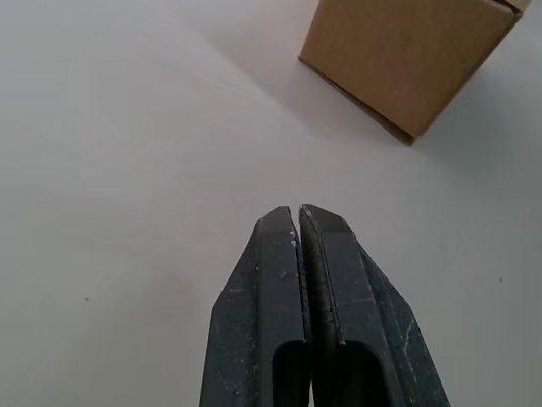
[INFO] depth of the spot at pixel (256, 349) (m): 0.059
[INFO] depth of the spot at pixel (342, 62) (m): 0.177
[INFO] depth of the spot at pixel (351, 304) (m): 0.062
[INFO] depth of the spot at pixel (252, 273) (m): 0.072
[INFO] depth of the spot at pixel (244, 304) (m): 0.066
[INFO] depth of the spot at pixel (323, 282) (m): 0.067
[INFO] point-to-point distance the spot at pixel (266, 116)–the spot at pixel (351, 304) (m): 0.116
